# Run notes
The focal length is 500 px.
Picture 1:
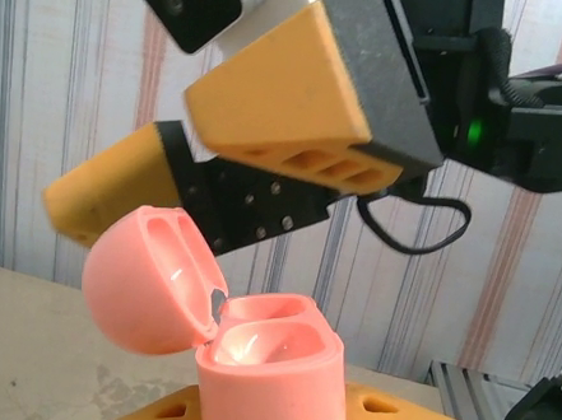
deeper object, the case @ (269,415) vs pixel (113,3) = pixel (113,3)
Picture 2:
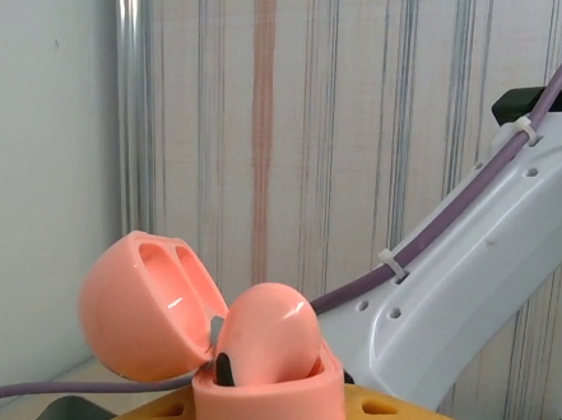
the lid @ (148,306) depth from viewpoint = 3 inches
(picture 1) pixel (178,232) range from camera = 3 inches
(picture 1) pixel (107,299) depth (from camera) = 3 inches
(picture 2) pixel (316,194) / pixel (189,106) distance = 11 inches
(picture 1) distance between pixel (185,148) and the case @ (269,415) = 7 inches
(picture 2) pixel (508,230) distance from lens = 9 inches
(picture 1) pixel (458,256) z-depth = 27 inches
